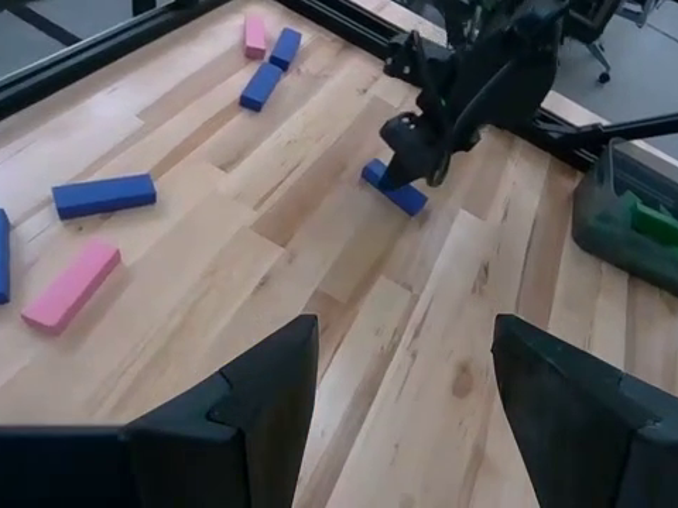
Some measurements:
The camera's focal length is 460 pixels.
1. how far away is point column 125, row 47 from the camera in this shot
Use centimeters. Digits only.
51.8
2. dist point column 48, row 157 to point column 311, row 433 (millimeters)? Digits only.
330
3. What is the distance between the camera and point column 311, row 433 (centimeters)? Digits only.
33.6
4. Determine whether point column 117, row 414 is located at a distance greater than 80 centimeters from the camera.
No.
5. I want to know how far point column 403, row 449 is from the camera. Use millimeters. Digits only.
346
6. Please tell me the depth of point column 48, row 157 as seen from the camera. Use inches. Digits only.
16.4
